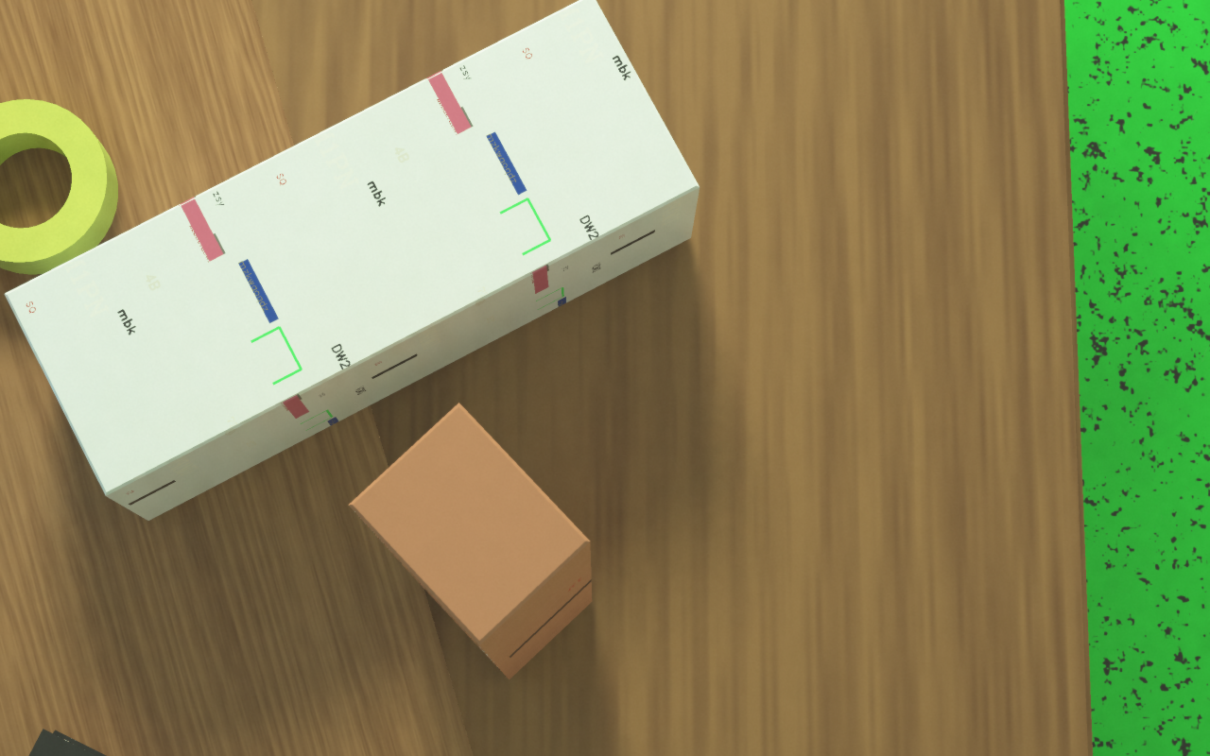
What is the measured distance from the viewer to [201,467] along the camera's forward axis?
74.5cm

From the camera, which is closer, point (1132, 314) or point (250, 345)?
point (250, 345)

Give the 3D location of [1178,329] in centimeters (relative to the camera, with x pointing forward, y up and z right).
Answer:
(156.6, 3.2, 37.4)

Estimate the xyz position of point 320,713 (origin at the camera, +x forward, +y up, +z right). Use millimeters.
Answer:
(773, -108, -92)

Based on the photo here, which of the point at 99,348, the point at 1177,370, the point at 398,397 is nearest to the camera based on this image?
the point at 99,348

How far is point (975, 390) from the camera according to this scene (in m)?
0.791

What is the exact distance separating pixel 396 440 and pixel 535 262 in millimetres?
96

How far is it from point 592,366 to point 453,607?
22.4 cm

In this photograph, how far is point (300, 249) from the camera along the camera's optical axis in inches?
28.58

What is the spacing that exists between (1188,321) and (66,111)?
0.961 m

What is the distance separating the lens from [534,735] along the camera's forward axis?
772 millimetres

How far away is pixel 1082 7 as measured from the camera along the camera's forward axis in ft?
5.256

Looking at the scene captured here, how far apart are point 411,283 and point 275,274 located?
0.135 feet

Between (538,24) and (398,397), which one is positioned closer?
(538,24)

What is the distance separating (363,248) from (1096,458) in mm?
918

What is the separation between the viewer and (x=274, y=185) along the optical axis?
0.729m

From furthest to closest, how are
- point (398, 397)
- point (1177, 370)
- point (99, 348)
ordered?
point (1177, 370) → point (398, 397) → point (99, 348)

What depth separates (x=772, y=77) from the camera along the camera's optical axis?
0.809 m

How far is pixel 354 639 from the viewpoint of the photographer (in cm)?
77.7

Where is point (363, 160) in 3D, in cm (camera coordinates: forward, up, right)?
(73.1, 6.6, -7.4)

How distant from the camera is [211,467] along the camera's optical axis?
0.753m

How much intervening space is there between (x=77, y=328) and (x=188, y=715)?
0.446 ft
